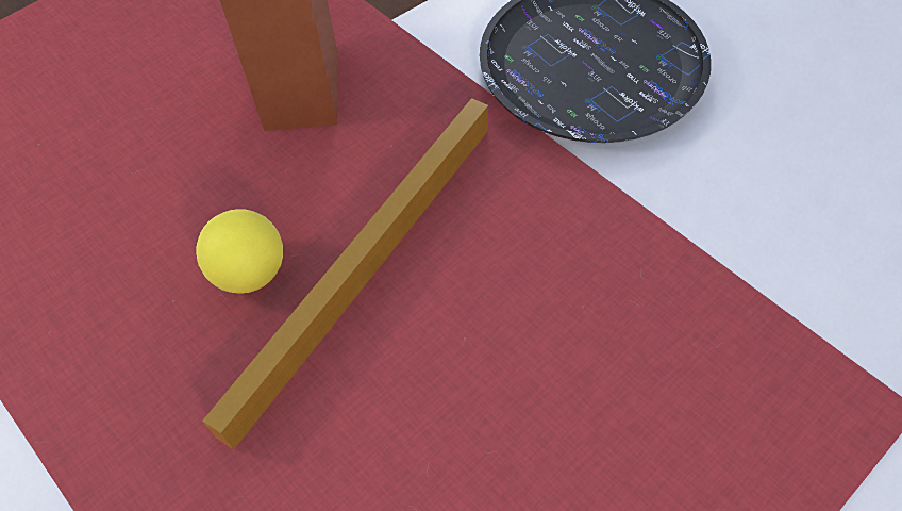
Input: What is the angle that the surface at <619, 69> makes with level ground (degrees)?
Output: Roughly 0 deg.
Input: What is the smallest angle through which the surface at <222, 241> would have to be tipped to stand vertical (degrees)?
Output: Roughly 69 deg.
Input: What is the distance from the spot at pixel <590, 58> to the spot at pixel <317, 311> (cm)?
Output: Roughly 24 centimeters.
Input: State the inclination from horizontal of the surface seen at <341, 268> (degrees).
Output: Roughly 0 deg.
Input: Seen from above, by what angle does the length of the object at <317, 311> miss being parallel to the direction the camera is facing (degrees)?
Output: Roughly 36 deg.
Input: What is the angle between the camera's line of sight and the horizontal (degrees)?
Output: Roughly 57 deg.
